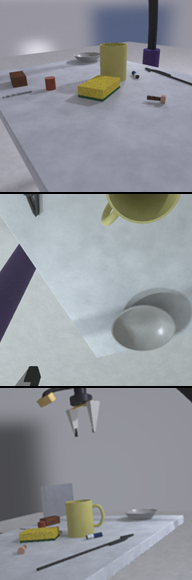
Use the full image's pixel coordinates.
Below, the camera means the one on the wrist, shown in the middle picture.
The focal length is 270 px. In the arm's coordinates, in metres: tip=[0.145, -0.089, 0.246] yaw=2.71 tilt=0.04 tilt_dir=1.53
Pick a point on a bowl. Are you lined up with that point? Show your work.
Bowl: at (143, 328)
Going straight down, the gripper lands at: (124, 218)
Offset right in the image ~ 0.039 m
Offset up in the image ~ -0.288 m
Image right, in the arm's axes = (cos(yaw), sin(yaw)) = (cos(2.71), sin(2.71)) = (-0.908, 0.418)
Image up, in the arm's axes = (-sin(yaw), cos(yaw)) = (-0.418, -0.908)
Move = offset right * image right + offset up * image up = 0.039 * (-0.908, 0.418) + (-0.288) * (-0.418, -0.908) = (0.085, 0.278) m
Target = tip + move = (0.145, -0.089) + (0.085, 0.278) = (0.230, 0.189) m
Length of the move = sqrt(0.085**2 + 0.278**2) = 0.291 m
Lined up (within 0.02 m)? 0.291 >= 0.02, so no
